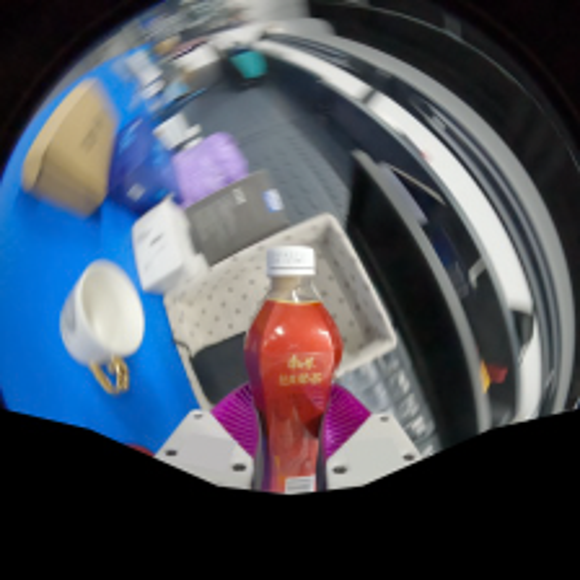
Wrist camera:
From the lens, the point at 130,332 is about 7.1 inches away.
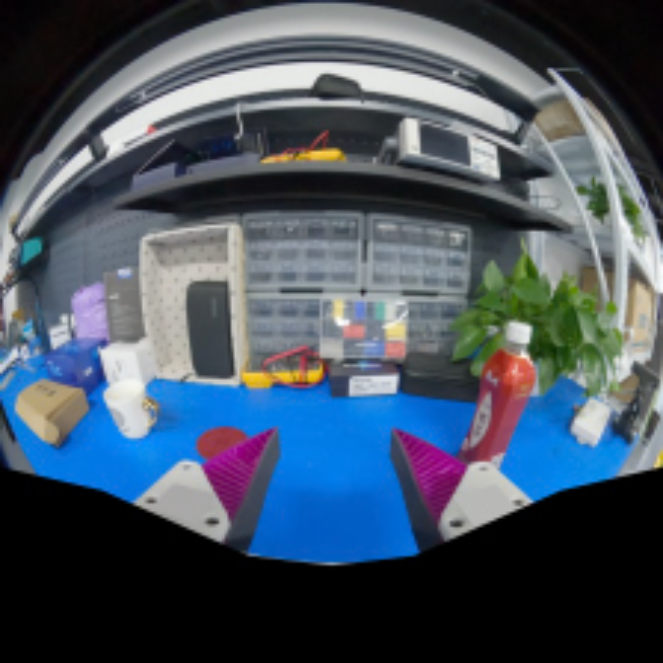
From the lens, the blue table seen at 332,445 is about 14.7 inches away.
